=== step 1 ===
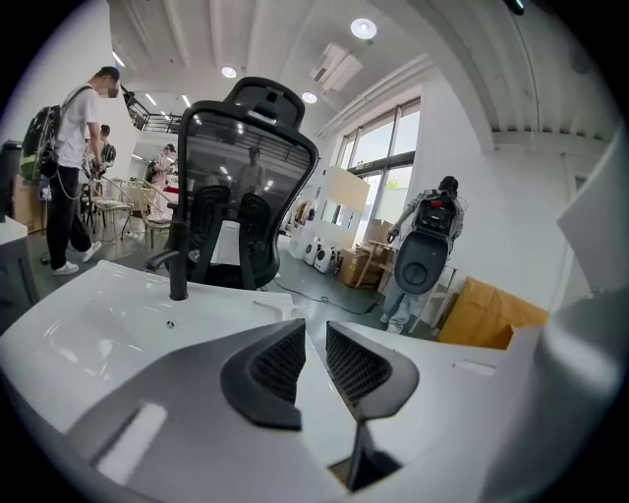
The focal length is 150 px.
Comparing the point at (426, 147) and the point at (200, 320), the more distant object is the point at (426, 147).
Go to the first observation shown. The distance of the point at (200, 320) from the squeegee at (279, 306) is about 8in.
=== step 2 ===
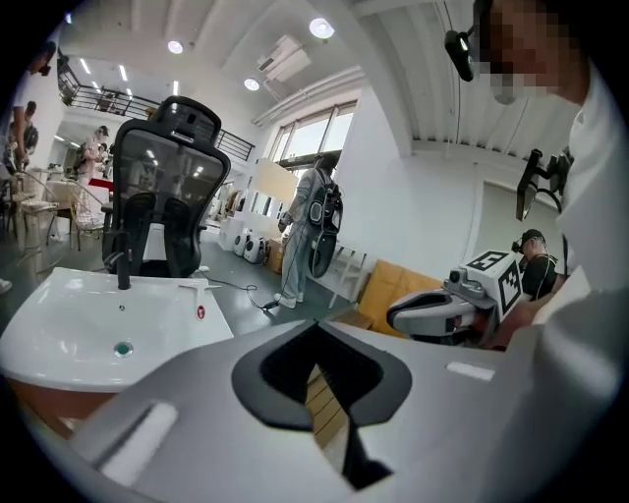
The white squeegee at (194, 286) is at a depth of 18in.
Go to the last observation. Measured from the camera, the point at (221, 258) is 83in away.
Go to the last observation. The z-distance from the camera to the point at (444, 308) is 5in.
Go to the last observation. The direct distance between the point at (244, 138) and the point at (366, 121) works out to 191in.
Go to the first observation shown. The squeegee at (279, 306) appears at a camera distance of 15in.
